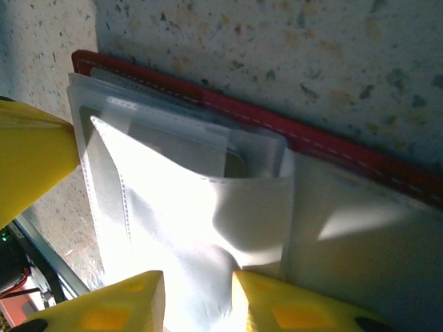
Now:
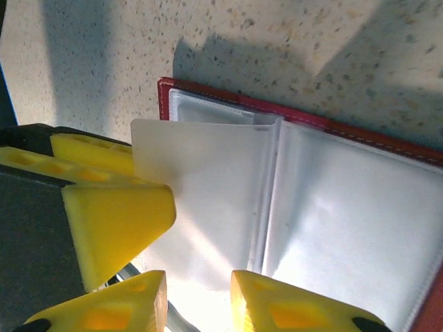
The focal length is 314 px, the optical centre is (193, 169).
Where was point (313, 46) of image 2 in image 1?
[366, 5]
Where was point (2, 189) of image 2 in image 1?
out of view
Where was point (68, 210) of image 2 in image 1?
moved
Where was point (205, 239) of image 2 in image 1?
hidden
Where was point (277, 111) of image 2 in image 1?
[274, 129]
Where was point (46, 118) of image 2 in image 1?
out of view
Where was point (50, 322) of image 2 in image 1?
on the gripper
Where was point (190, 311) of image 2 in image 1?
out of view
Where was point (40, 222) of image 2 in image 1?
out of view
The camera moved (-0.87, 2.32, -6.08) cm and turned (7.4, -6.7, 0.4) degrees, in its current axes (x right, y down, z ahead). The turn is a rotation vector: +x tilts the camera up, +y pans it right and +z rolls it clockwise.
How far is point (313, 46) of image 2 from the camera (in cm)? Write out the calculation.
Same point in image 1: (366, 5)
Lens distortion: small
Corrected for the turn = (366, 5) rotated by (-7.4, 6.7, -0.4) degrees = (404, 43)
Disparity in x = 404 - 313 = 91 px
Pixels from centre = 404 - 193 = 211 px
Depth = (focal length × move right - pixels from centre × move ahead) / disparity = (314 × (-0.87) - 211 × (-6.08)) / 91 = (-273.18 - (-1282.88)) / 91 = 1009.7 / 91 = 11.1 cm
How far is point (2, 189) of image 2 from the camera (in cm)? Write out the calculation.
Same point in image 1: out of view, so can't triangulate
Depth ≈ 9.0 cm
